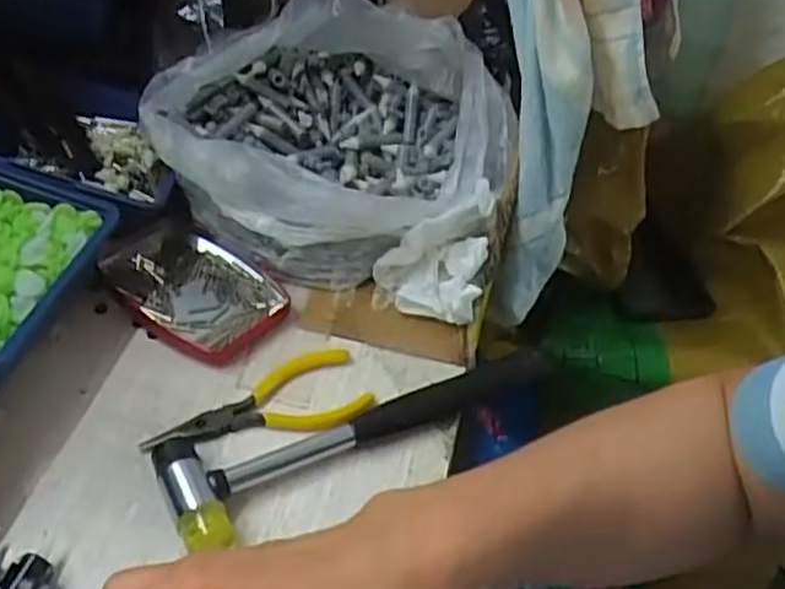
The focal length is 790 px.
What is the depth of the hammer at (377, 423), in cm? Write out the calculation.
Edge pixels: (156, 472), (549, 371)
Physical size across the line of sight: about 22.3 cm
Apparent size = sqrt((549 - 156)^2 + (472 - 371)^2) = 406 px
Depth = focal length * physical size / apparent size = 790 * 22.3 / 406 = 43.4 cm
